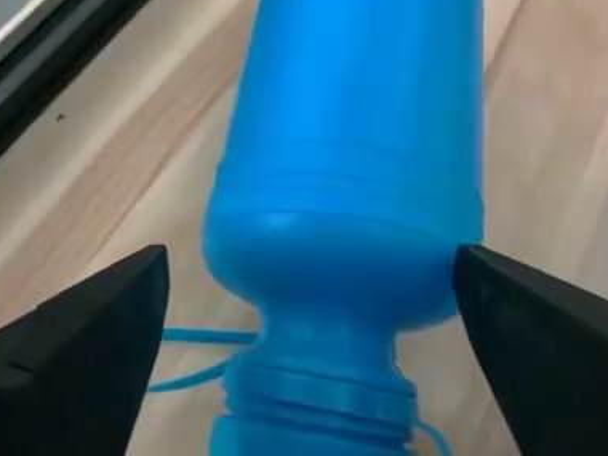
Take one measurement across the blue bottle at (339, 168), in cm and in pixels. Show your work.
Physical size ~ 6.4 cm
Opposite edges: (218, 168), (479, 168)
Size in pixels = 479 - 218 = 261 px
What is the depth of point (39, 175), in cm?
18.1
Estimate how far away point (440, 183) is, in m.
0.117
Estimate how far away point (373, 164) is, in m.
0.114
